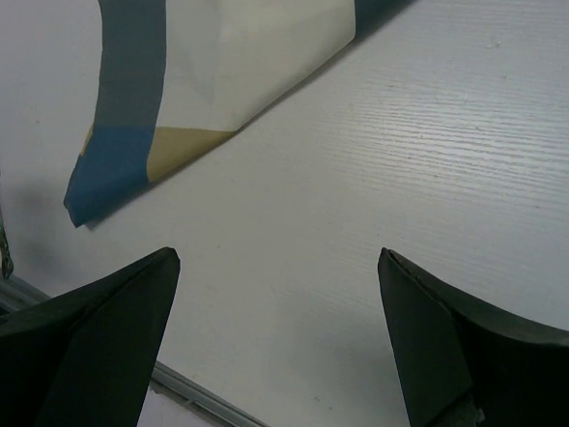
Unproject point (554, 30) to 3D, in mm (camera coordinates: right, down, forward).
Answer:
(173, -117, 236)

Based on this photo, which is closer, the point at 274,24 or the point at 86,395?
the point at 86,395

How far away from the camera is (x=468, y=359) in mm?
74

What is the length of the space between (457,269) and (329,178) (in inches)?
4.58

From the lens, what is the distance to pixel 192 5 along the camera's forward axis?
0.370 m

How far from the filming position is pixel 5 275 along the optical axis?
52.0 centimetres

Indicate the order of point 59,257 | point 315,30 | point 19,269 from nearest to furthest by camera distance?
point 315,30 < point 59,257 < point 19,269

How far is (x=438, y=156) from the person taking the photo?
10.48 inches

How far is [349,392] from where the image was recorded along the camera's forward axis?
291 mm

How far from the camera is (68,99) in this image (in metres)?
0.471

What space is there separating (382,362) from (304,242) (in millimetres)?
109

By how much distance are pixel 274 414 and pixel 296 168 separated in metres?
0.211

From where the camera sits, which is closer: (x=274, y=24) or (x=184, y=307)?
(x=274, y=24)

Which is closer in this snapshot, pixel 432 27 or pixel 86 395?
pixel 86 395

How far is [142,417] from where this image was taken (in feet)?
1.269

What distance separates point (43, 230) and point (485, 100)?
0.511m

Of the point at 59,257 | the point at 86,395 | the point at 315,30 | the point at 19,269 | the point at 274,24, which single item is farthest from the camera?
the point at 19,269

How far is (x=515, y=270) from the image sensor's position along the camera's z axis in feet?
0.791

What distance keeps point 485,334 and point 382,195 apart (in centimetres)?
22.1

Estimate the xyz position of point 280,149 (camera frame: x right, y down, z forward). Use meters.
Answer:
(-0.003, -0.055, 0.326)

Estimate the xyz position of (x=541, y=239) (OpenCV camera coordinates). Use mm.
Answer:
(164, 16, 235)

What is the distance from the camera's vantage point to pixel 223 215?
35.2cm

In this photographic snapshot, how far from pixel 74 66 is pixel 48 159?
0.122m
